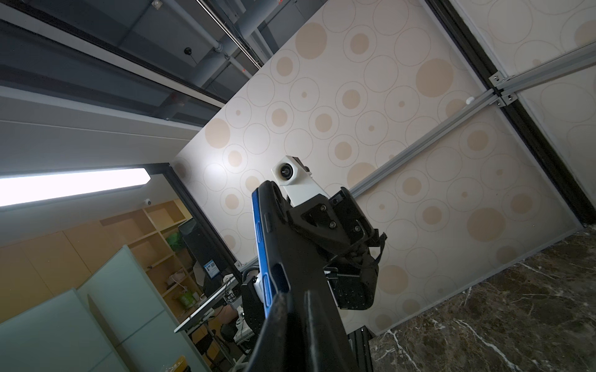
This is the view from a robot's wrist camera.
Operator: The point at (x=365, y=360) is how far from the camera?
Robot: 25.7 in
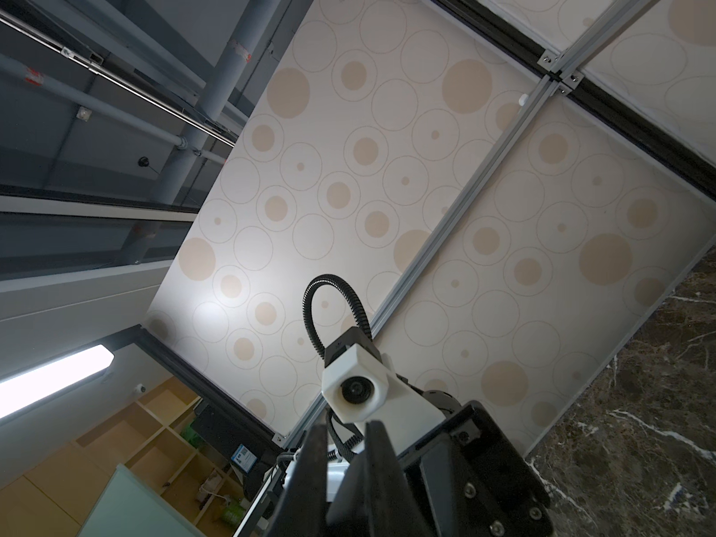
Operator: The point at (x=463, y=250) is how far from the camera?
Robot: 27.4 in
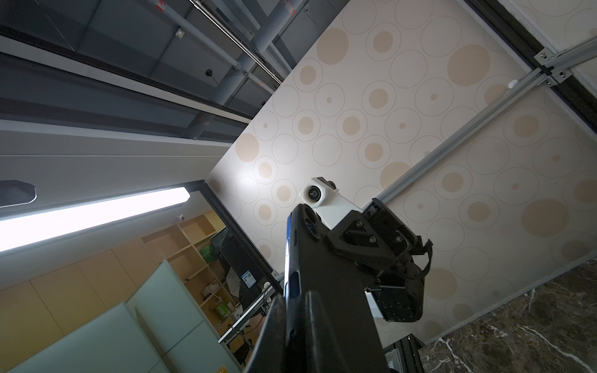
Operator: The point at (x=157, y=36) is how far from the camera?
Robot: 85.9 in
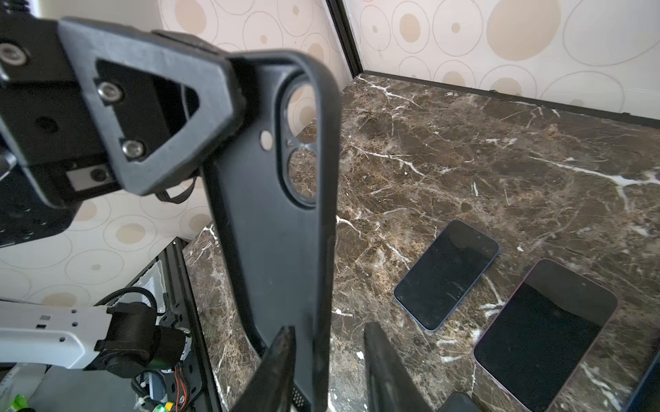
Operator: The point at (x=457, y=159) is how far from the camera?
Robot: 16.3 in
